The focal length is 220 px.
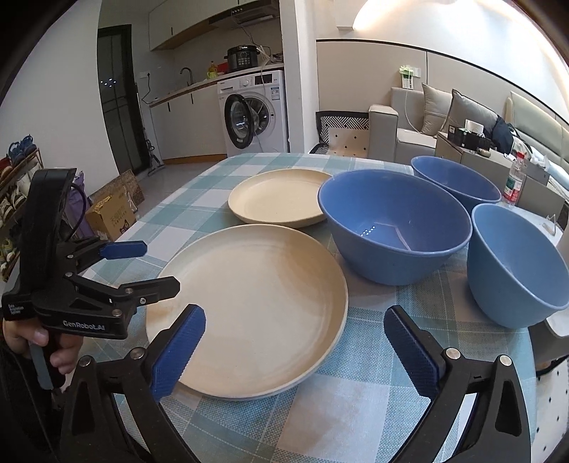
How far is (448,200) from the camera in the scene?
8.14 inches

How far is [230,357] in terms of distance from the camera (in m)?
0.16

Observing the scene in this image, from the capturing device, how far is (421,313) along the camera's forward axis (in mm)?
190

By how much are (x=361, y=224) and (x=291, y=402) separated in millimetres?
215

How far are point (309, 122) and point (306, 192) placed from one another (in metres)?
1.59

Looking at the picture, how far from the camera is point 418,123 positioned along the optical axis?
1.44 meters

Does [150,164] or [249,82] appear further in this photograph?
[150,164]

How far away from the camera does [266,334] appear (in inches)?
7.11

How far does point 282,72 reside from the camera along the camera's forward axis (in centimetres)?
126.6

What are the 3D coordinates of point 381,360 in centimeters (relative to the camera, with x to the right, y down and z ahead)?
(7.5, 9.8, 16.0)

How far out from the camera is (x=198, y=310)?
3.91 inches

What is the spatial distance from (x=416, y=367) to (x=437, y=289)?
18.0 cm

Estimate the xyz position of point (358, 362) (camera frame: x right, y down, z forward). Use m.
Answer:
(0.054, 0.099, 0.162)

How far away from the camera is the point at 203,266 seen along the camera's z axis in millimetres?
246

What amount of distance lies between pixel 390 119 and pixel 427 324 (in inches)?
51.26

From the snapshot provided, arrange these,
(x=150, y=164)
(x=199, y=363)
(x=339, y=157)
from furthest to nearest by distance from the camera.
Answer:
(x=150, y=164)
(x=339, y=157)
(x=199, y=363)

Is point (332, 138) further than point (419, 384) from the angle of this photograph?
Yes

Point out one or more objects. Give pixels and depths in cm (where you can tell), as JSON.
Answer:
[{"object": "large cream plate", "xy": [256, 285], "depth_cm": 22.5}, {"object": "water bottle", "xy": [513, 178]}]
